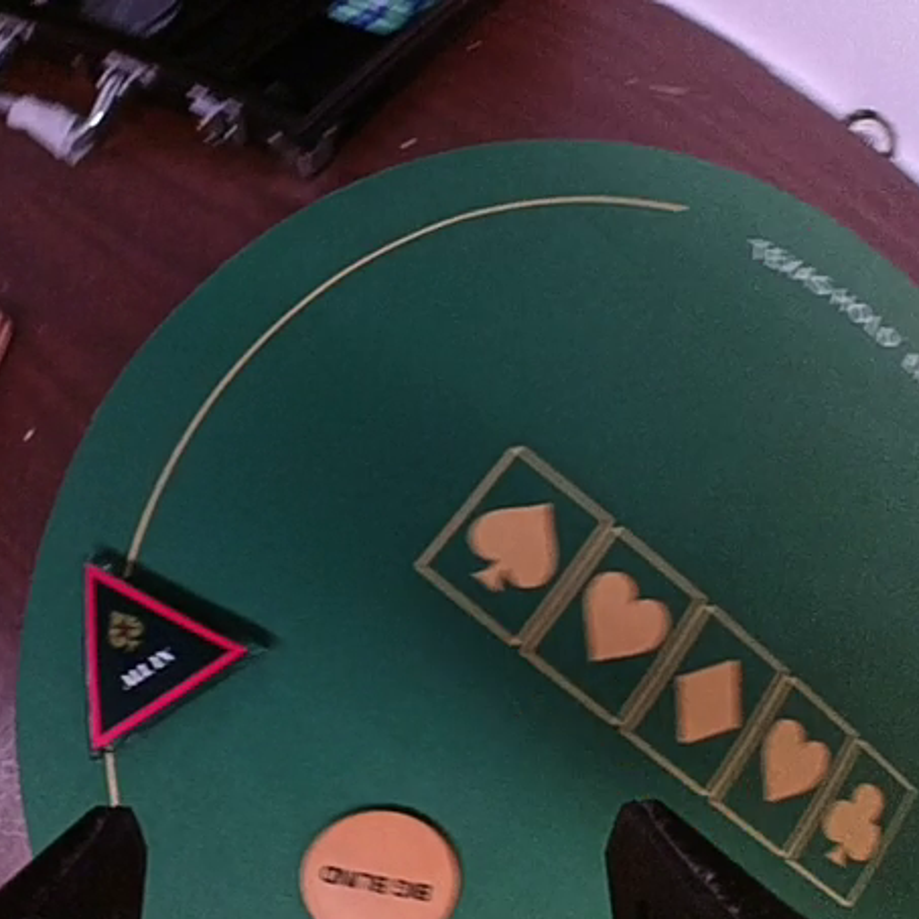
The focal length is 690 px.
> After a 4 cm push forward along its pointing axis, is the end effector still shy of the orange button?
Yes.
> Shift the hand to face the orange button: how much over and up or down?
Go 0.3 cm to the right and 10.6 cm down.
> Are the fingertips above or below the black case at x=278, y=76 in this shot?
The fingertips appear below the black case at x=278, y=76 in the shot.
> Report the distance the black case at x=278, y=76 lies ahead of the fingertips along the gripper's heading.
Looks like 24.7 cm.
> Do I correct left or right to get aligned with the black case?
I'd say left.
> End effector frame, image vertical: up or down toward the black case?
Up from the camera's view.
